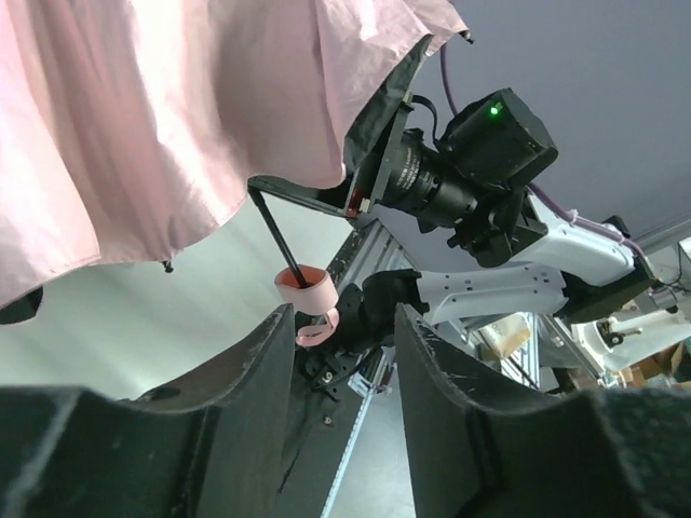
**depth from camera for the handle at pixel (303, 292)
(Unit: inches)**
11.5 inches

**depth from camera for pixel (491, 128)
(Unit: inches)**
11.9 inches

**depth from camera for pixel (463, 95)
(Unit: inches)**
26.5 inches

**depth from camera for pixel (501, 57)
(Unit: inches)**
24.9 inches

**depth from camera for pixel (493, 75)
(Unit: inches)**
25.4 inches

**depth from camera for pixel (42, 381)
(Unit: inches)**
13.5 inches

**Between pixel (572, 93) and the handle at pixel (303, 292), how far is it? (Unit: inches)**
22.1 inches

